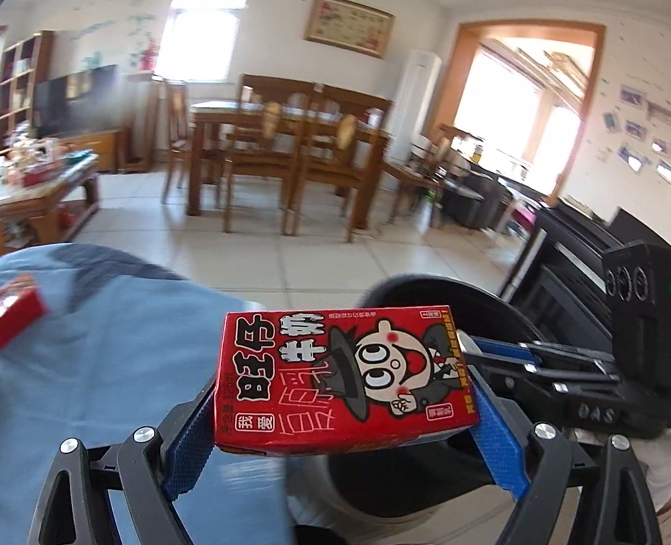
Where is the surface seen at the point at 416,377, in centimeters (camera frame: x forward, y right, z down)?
(9.2, 2.7, 3.4)

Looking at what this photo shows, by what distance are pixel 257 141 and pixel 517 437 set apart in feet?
6.35

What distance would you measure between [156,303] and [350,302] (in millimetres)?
1311

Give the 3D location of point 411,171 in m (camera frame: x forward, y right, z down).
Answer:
(2.583, 0.689, -0.937)

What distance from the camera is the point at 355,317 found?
106mm

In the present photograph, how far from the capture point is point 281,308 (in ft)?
4.49

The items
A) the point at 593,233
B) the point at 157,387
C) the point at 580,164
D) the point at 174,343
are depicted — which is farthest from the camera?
the point at 580,164

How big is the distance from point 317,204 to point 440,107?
6.960 ft

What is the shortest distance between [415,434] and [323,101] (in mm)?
1763

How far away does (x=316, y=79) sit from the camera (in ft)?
9.62

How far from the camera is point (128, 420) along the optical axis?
0.476 feet

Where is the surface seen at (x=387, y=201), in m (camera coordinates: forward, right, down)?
(3.030, 0.539, -0.739)

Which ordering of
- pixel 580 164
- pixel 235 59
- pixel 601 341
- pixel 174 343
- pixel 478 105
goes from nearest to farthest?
pixel 174 343 < pixel 601 341 < pixel 580 164 < pixel 235 59 < pixel 478 105

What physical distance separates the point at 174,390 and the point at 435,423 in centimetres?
17.7

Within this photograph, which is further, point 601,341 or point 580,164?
point 580,164

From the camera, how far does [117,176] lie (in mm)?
2336

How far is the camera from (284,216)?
196.8cm

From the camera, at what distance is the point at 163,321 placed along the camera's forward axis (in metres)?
0.23

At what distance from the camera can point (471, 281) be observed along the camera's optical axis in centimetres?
208.8

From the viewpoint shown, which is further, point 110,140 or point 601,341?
point 110,140

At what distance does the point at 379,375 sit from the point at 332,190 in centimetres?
299.5

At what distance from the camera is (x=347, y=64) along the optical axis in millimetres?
2896

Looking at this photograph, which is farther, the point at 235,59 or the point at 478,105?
the point at 478,105
